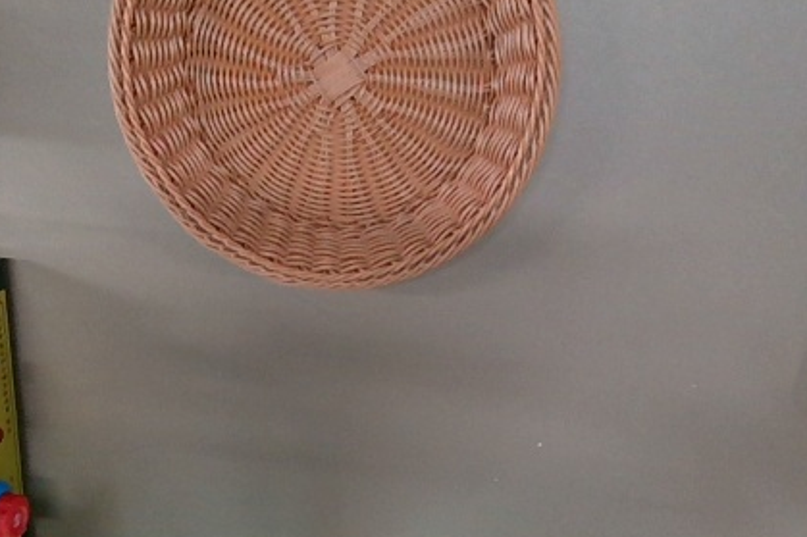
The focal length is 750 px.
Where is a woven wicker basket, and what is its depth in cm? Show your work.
Pixel: (334, 31)
Opposite edges: (110, 73), (557, 73)
Span in pixels = 557 − 110 = 447 px
Physical span ≈ 29.0 cm
Depth = focal length × physical span ÷ span in pixels = 750 × 29.0 ÷ 447 = 48.7 cm
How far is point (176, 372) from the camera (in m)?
0.62
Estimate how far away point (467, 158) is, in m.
0.54
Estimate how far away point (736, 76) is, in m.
0.52
